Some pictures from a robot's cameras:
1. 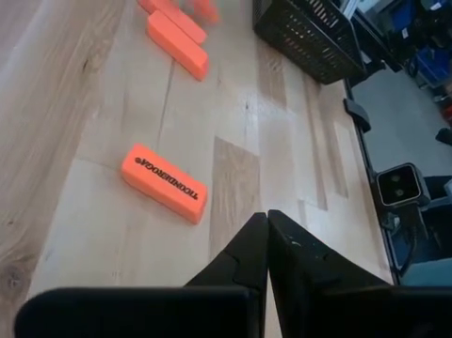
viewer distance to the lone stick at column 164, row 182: 17.7 cm
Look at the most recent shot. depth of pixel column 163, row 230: 17.6 cm
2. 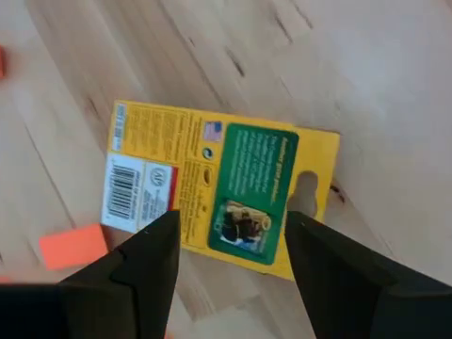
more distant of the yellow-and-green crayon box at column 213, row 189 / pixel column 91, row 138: pixel column 91, row 138
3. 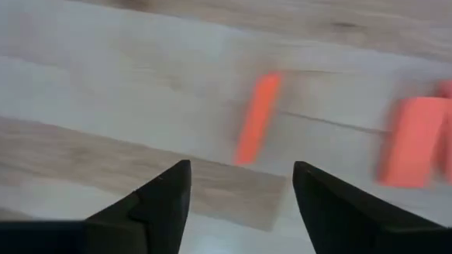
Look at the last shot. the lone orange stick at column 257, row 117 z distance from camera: 15.8 cm
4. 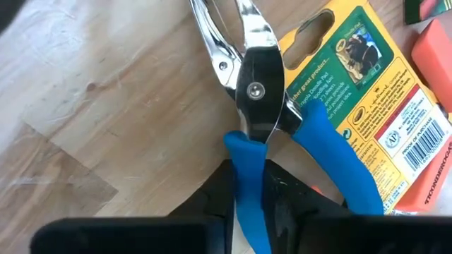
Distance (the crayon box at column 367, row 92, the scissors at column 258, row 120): 6.4 cm
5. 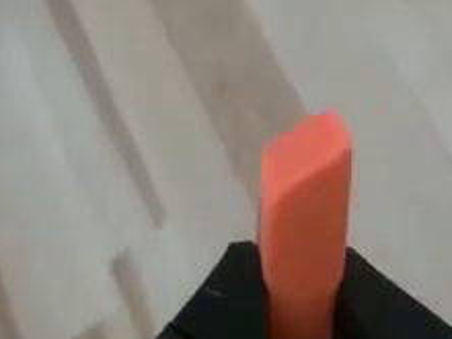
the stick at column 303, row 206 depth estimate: 8.7 cm
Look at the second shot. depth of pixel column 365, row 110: 13.7 cm
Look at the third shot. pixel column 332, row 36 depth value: 13.9 cm
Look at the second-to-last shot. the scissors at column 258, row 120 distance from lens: 9.0 cm
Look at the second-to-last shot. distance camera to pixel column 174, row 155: 10.1 cm
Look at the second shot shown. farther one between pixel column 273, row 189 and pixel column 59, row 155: pixel column 59, row 155
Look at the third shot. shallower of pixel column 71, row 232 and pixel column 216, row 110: pixel column 71, row 232
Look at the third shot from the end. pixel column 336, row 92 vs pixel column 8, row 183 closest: pixel column 336, row 92
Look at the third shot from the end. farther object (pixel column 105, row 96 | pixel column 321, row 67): pixel column 105, row 96
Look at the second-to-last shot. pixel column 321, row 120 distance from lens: 9.9 cm
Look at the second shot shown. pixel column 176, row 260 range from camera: 9.6 cm
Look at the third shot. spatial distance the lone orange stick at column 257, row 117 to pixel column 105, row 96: 10.5 cm
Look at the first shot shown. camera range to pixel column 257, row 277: 6.1 cm
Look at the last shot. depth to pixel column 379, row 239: 28.7 cm
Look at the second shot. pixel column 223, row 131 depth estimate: 14.6 cm
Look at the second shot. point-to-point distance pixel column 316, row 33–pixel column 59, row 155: 16.3 cm
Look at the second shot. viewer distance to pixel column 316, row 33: 14.1 cm
